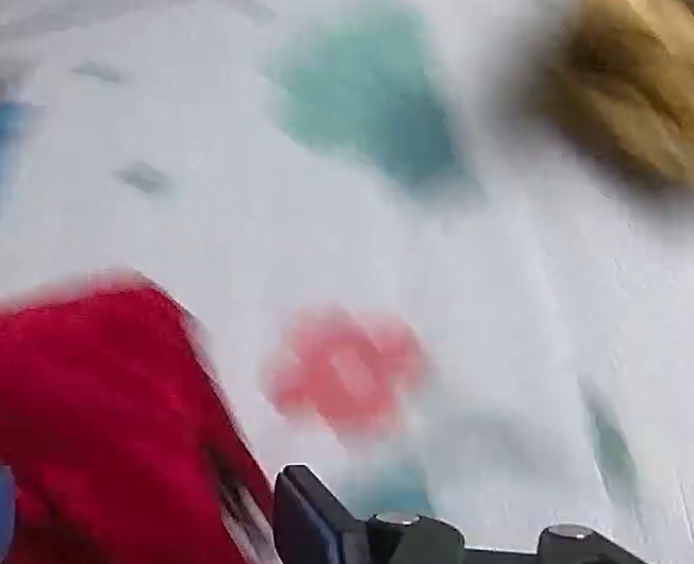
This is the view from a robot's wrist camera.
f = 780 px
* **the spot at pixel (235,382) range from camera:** 0.303 meters
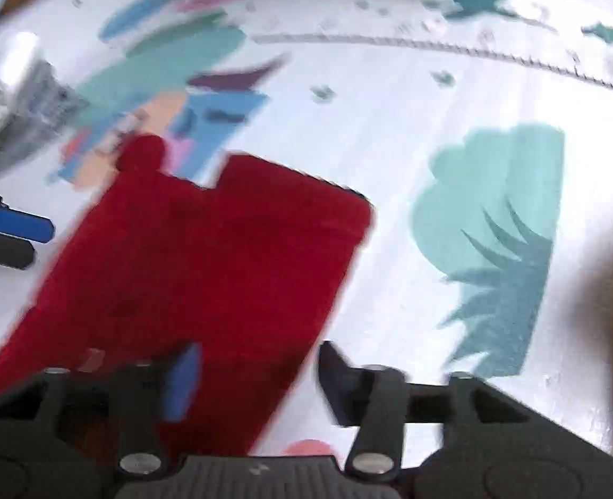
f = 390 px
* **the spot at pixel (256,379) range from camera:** 0.185 meters
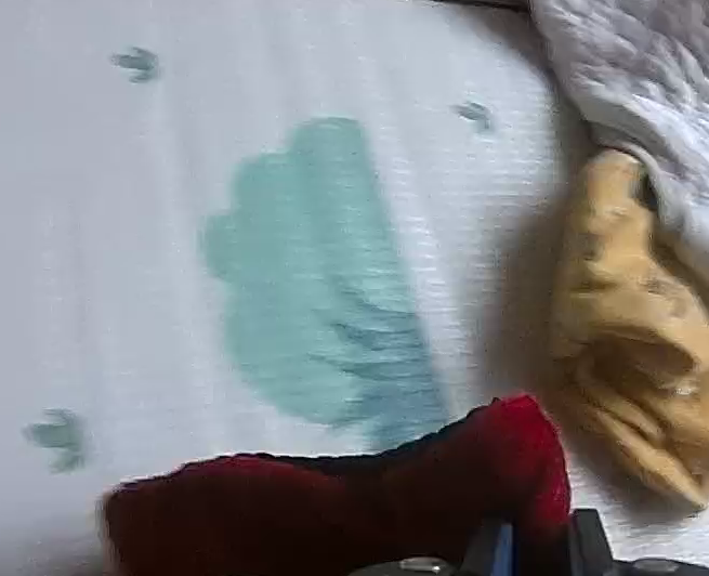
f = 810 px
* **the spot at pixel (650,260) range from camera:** 0.368 meters
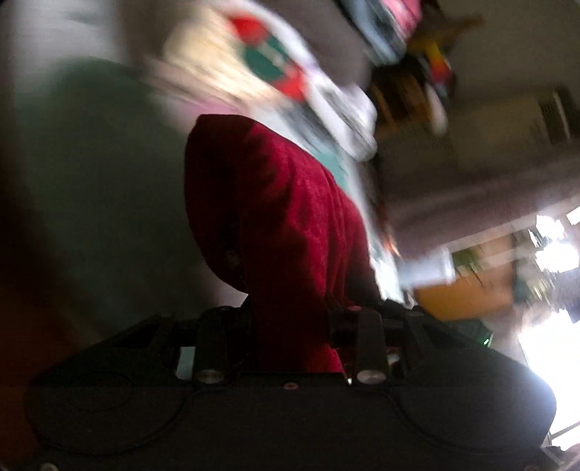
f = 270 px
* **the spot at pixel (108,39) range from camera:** 0.141 meters
